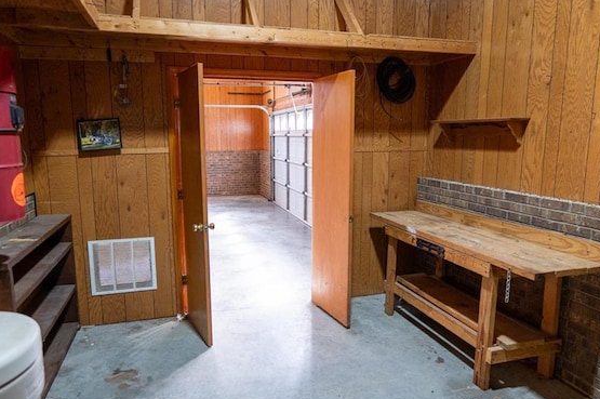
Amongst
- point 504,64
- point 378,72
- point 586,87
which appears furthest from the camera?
point 378,72

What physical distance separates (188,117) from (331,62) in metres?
1.41

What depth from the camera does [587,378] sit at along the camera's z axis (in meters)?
2.57

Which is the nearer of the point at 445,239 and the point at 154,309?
the point at 445,239

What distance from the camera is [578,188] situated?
2.58 meters

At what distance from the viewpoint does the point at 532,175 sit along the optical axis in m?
2.91

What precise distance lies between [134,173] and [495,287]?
2743 millimetres

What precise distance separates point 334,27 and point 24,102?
8.22ft

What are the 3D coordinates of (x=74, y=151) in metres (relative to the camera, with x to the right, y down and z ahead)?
(-1.75, -0.37, 3.20)

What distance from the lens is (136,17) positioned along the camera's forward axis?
265cm

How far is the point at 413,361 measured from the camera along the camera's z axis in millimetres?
2972

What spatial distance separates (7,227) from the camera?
253 cm

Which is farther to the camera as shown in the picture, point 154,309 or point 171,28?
point 154,309

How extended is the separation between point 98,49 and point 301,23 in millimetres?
1610

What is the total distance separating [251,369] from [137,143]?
1930mm

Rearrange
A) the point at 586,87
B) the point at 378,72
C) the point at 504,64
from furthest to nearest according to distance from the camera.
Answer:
the point at 378,72 > the point at 504,64 > the point at 586,87

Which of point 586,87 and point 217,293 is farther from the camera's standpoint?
point 217,293

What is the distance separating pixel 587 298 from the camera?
2.54 metres

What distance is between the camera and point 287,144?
872 centimetres

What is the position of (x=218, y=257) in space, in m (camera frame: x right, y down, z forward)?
(-1.07, 0.77, 5.48)

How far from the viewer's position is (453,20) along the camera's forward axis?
362 centimetres

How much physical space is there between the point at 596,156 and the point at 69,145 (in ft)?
11.8

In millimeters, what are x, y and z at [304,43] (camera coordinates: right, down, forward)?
(30, -1130, 3014)
